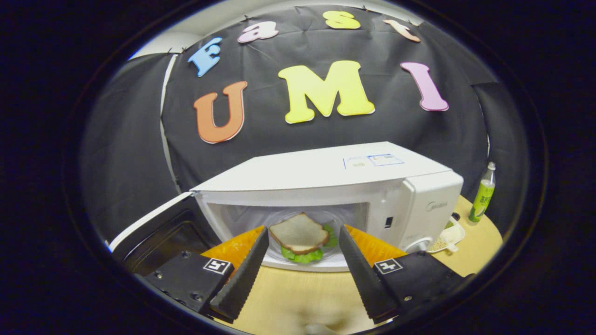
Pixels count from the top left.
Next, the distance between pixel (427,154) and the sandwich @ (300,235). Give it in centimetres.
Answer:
62.4cm.
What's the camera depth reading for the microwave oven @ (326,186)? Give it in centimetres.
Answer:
16.0cm.
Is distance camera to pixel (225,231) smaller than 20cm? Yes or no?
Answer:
No.
